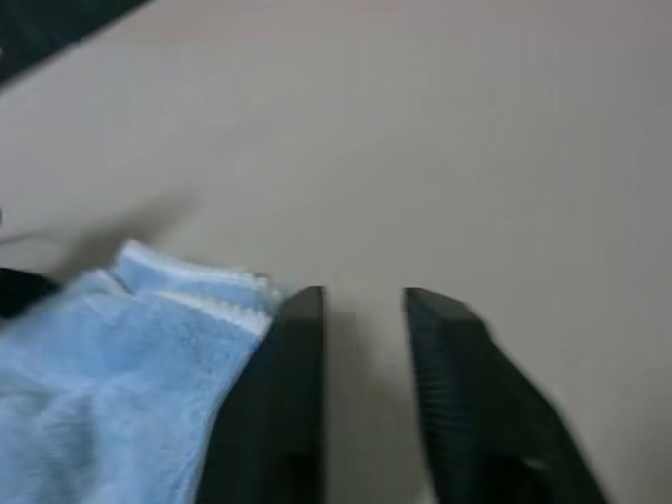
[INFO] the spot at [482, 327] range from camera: 80 mm
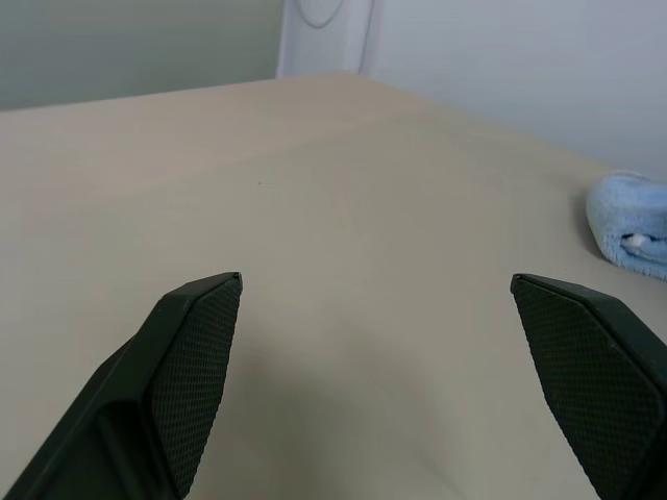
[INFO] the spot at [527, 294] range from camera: 97 mm
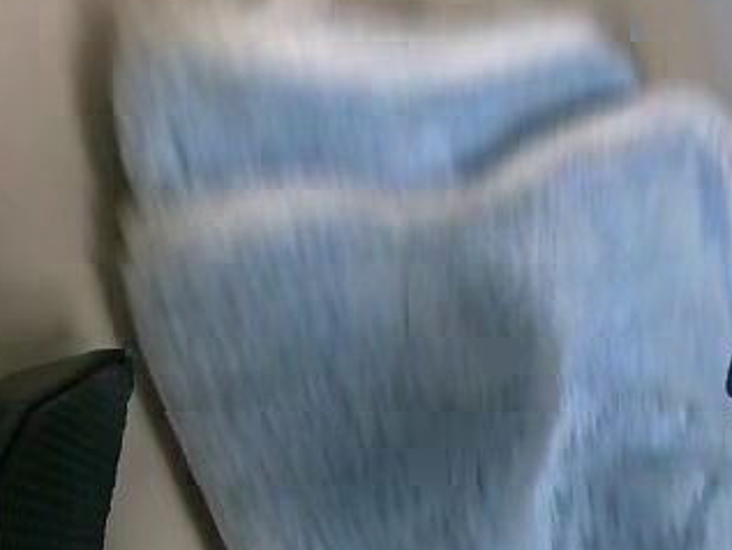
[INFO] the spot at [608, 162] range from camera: 188 mm
